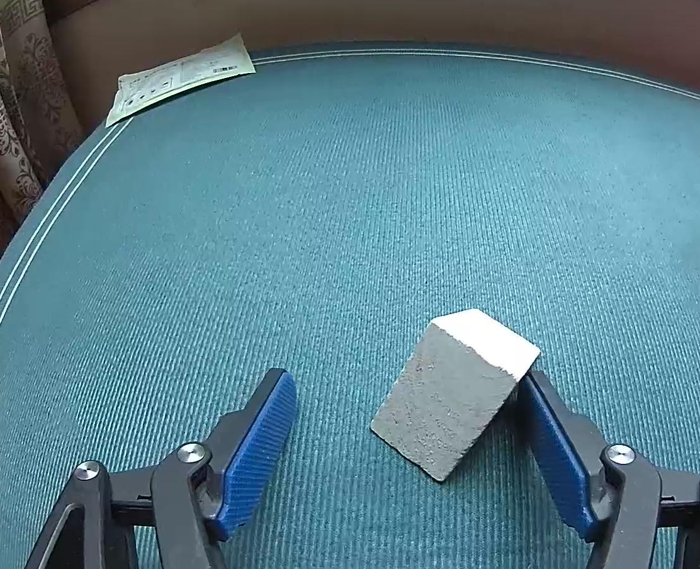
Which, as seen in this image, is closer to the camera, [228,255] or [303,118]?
[228,255]

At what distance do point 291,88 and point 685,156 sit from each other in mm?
304

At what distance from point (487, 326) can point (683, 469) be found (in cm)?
9.5

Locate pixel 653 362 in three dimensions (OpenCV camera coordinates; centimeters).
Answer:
(11.6, 3.2, 11.4)

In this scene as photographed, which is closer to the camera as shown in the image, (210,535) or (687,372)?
(210,535)

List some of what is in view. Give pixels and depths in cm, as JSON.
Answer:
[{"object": "teal-clothed table", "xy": [404, 197], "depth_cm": 18.0}]

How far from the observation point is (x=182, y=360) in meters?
0.14

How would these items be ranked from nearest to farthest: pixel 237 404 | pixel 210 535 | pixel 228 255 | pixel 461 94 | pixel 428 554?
pixel 210 535, pixel 428 554, pixel 237 404, pixel 228 255, pixel 461 94

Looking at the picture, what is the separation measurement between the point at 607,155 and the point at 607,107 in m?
0.08

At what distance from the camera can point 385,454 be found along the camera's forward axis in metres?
0.11

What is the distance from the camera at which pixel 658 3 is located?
24.5 cm

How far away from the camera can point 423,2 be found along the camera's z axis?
1.046 ft

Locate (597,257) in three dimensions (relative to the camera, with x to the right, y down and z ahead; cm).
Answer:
(11.0, -1.2, 14.8)

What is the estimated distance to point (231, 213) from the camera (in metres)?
0.19

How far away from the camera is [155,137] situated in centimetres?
24.7

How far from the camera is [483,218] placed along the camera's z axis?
6.60 inches

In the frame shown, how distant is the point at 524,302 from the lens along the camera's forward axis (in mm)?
139

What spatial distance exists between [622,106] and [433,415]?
0.30 meters
